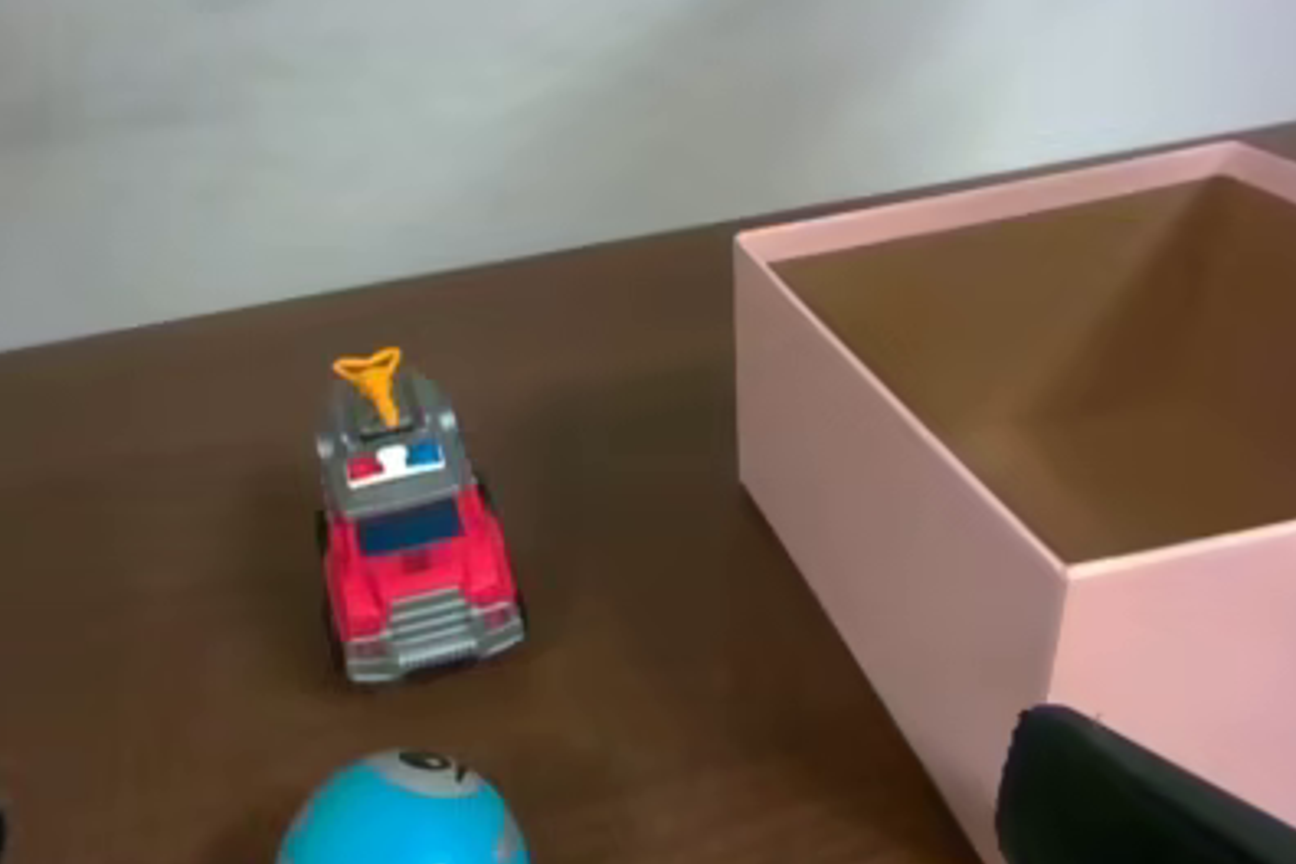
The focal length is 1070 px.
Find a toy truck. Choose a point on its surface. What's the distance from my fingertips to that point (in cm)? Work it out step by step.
Where the fingertips would meet: pixel (495, 772), depth: about 9.5 cm
Toy truck: pixel (420, 607), depth: about 32.7 cm
Ahead = object depth - fingertip depth = 32.7 - 9.5 = 23.2 cm
Right of the fingertips: about -2.5 cm
Down from the fingertips: about 3.1 cm
Total distance = sqrt(ahead^2 + right^2 + down^2) = sqrt(23.2^2 + (-2.5)^2 + 3.1^2) = 23.5 cm
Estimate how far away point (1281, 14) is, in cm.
62.9
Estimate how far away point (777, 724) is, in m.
0.314
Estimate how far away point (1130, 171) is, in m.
0.374
